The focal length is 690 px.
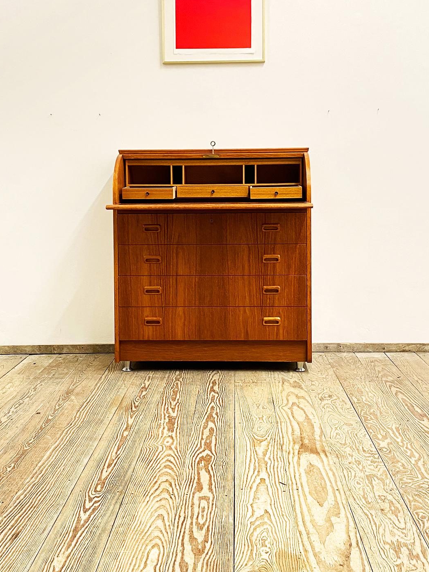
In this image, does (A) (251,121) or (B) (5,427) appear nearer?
(B) (5,427)

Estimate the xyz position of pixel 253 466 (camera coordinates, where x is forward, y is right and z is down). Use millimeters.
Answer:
(2066, 114, 528)

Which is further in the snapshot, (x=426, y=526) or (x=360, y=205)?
(x=360, y=205)

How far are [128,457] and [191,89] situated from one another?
6.09 feet

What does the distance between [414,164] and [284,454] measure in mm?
1770

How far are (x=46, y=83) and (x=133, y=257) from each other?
100cm

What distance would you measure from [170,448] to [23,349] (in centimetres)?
150

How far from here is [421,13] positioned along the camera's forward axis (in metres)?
3.21

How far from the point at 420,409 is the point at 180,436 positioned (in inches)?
35.8

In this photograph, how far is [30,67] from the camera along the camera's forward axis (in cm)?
328

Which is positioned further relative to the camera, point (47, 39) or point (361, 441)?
point (47, 39)

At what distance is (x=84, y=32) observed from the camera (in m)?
3.25

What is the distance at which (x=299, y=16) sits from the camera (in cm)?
321

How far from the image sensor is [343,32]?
3.22 meters

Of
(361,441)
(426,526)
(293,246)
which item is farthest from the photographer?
(293,246)

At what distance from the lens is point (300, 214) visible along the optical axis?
3.00 meters

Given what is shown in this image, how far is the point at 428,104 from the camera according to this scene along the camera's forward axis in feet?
10.7

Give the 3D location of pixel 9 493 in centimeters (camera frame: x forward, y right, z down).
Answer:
(192, -56, 56)

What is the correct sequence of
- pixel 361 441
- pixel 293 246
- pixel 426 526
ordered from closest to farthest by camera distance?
pixel 426 526, pixel 361 441, pixel 293 246

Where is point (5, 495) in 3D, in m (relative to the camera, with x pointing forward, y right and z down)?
(1.91, -0.56, 0.56)

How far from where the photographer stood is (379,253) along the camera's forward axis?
133 inches

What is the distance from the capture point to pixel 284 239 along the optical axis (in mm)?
3011

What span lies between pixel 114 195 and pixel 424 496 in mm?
1775
